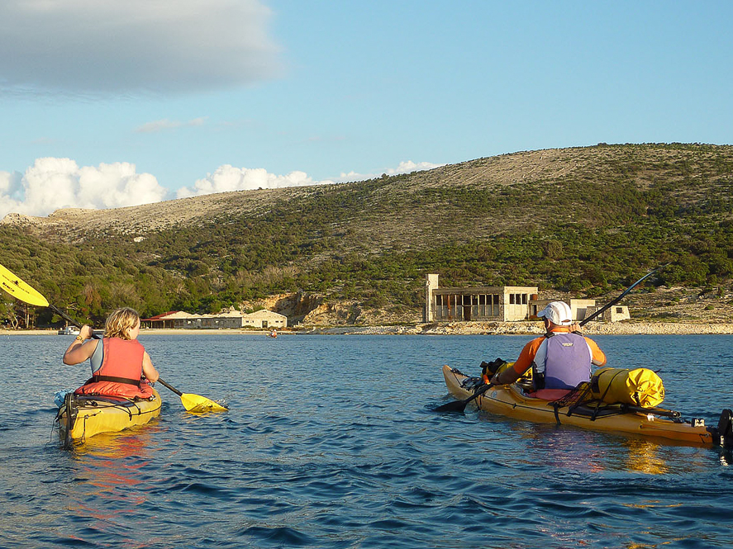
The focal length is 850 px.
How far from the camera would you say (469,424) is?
15.6 m

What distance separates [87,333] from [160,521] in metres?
5.42

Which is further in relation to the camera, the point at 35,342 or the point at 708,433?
the point at 35,342

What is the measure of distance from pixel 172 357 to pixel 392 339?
1118 inches

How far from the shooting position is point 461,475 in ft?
35.3

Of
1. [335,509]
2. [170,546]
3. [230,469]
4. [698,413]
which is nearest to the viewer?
[170,546]

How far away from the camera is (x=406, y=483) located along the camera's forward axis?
10401 mm

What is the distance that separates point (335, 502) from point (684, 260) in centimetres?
7410

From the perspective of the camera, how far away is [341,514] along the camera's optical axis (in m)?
8.88

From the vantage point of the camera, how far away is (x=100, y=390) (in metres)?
13.5

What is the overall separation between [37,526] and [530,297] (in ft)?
238

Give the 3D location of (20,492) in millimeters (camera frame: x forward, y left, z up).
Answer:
(10078, 4053, -2552)

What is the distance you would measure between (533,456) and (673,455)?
6.12 feet

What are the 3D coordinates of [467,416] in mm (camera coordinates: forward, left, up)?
(16856, -1998, -2810)

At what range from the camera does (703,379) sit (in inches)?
975

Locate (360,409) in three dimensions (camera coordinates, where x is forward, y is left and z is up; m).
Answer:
(18.47, 0.12, -2.93)

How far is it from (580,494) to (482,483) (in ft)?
4.04

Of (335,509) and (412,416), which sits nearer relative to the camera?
(335,509)

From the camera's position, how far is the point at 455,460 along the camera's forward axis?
38.9 feet

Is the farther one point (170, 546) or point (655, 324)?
point (655, 324)

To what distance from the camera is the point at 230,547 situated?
7651mm

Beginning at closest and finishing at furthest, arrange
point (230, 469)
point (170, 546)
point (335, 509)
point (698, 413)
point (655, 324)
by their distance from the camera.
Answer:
point (170, 546)
point (335, 509)
point (230, 469)
point (698, 413)
point (655, 324)

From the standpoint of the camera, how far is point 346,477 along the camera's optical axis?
10.8m
